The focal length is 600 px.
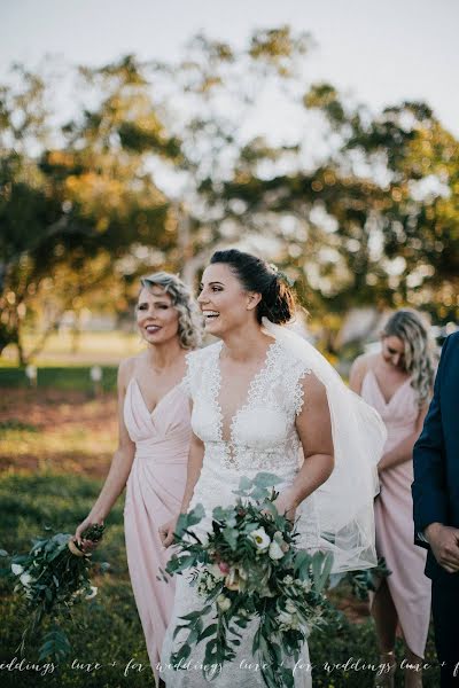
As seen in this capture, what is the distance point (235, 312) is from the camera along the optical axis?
3070mm

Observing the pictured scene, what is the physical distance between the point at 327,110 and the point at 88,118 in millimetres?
6552

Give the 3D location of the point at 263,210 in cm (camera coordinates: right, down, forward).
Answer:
(105, -414, 1853)

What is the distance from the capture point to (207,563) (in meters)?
2.35

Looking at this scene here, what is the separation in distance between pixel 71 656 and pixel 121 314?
36.2 m

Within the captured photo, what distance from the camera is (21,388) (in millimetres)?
20438

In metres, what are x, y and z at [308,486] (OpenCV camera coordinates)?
(0.37, 0.68, 2.84)

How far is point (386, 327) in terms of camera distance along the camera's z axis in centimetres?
457

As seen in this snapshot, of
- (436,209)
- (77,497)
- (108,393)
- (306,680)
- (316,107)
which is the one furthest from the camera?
(108,393)

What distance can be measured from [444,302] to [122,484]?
6.50 meters

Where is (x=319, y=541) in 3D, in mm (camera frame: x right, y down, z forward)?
(460, 1010, 3053)

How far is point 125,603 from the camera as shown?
5.16 metres

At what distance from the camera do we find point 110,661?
410cm

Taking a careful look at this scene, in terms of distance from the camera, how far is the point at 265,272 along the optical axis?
3178 mm

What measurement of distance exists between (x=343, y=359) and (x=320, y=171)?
450 inches

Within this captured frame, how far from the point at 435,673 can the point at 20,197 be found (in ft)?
49.3

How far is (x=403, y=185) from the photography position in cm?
1605

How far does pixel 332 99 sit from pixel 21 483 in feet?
42.5

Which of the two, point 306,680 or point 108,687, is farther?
point 108,687

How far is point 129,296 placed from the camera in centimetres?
2942

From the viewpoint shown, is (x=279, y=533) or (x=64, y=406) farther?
(x=64, y=406)

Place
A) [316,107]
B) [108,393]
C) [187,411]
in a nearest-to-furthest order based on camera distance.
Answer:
[187,411] < [316,107] < [108,393]

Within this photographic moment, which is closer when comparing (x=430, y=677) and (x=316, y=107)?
(x=430, y=677)
